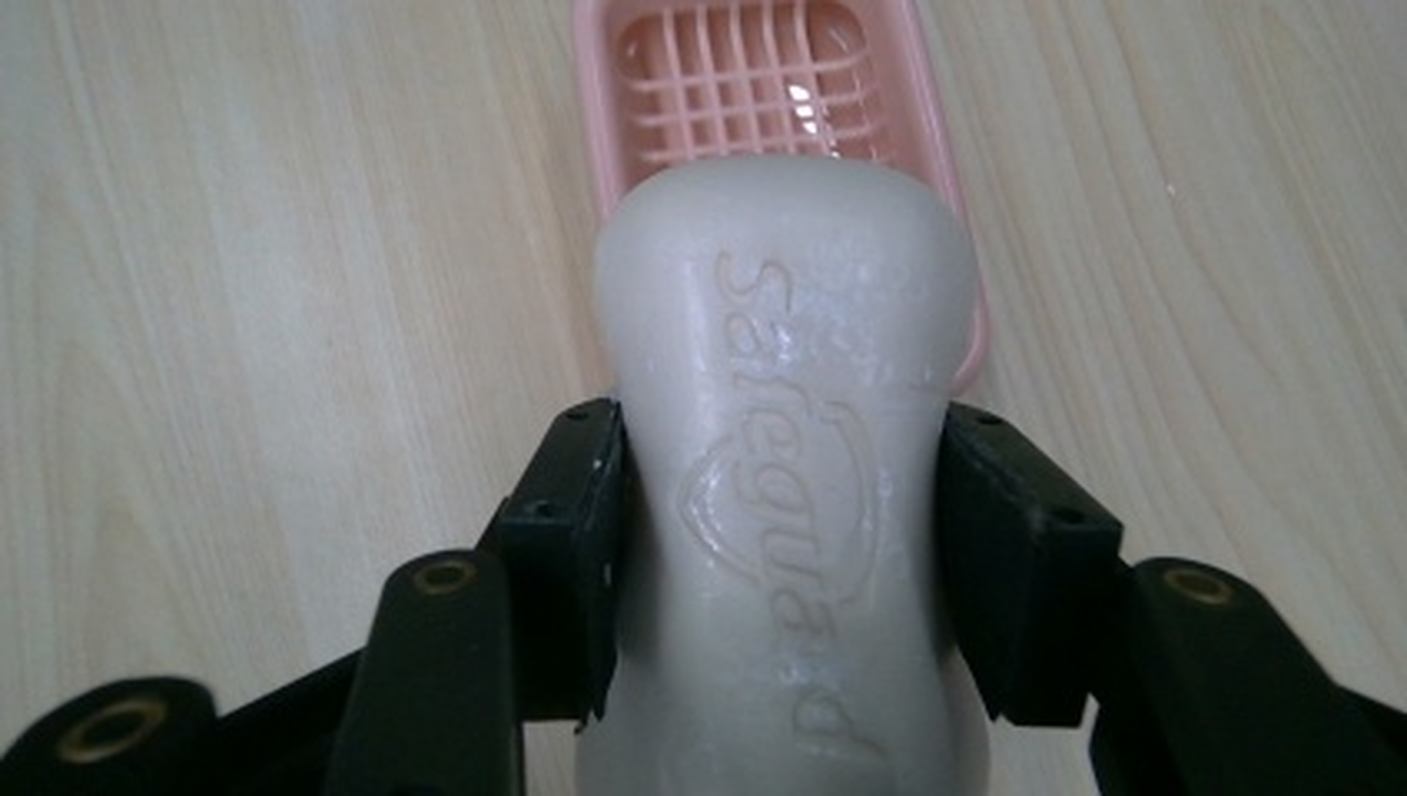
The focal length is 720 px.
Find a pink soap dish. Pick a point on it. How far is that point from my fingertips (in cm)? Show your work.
Where the fingertips would meet: at (758, 453), depth ≈ 11.2 cm
Pink soap dish: at (940, 150), depth ≈ 16.8 cm
Forward = object depth - fingertip depth = 16.8 - 11.2 = 5.6 cm
Right of the fingertips ≈ 4.7 cm
Down from the fingertips ≈ -6.7 cm
Distance = √(forward² + right² + down²) = √(5.6² + 4.7² + (-6.7)²) = 9.9 cm
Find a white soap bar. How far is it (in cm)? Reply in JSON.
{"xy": [784, 412], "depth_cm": 6.8}
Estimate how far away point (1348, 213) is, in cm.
20.9
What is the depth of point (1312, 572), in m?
0.195
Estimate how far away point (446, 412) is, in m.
0.184
